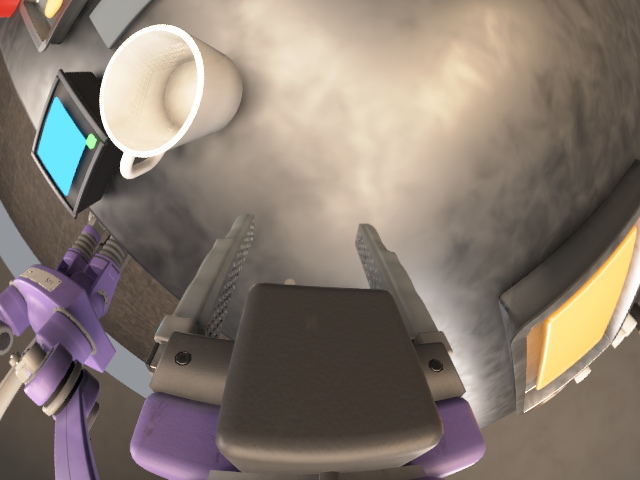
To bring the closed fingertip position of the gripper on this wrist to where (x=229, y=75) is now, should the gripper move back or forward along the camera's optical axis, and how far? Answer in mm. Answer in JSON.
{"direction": "back", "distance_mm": 20}

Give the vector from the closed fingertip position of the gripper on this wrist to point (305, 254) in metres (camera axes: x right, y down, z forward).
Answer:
(-0.007, 0.023, 0.104)

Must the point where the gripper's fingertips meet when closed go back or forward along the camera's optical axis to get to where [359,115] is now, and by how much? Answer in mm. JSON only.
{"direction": "forward", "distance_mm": 33}

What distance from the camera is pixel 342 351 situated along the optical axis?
0.119 ft

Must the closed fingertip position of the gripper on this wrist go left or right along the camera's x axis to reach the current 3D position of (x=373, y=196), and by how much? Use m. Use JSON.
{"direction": "right", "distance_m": 0.063}

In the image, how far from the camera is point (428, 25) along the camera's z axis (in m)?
0.153

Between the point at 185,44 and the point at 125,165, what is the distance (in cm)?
10.4

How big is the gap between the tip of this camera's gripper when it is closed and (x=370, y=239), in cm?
4.6

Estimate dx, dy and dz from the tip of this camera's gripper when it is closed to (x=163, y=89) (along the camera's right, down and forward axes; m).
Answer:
(-0.139, -0.136, 0.003)

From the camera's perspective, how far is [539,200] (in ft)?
0.776

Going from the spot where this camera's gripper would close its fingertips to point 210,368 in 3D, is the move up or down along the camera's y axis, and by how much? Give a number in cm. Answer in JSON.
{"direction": "down", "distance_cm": 3.8}

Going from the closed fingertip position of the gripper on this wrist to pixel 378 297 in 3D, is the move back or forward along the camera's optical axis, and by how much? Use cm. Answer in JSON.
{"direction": "back", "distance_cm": 11.9}

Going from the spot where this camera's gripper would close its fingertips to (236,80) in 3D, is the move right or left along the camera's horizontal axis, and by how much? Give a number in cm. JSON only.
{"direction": "left", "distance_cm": 5.9}

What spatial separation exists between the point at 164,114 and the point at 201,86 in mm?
112

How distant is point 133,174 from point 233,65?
0.401 ft

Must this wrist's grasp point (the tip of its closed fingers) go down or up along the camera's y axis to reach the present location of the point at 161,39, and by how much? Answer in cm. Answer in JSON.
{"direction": "up", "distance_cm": 13.2}

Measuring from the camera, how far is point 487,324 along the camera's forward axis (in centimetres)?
35.0

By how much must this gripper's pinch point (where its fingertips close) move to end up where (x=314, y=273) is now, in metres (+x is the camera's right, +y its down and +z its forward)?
(0.003, 0.046, 0.117)

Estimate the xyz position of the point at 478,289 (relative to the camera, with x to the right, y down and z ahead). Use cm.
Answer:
(23.2, 7.3, 30.6)

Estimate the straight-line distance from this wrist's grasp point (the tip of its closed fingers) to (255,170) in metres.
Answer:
0.098
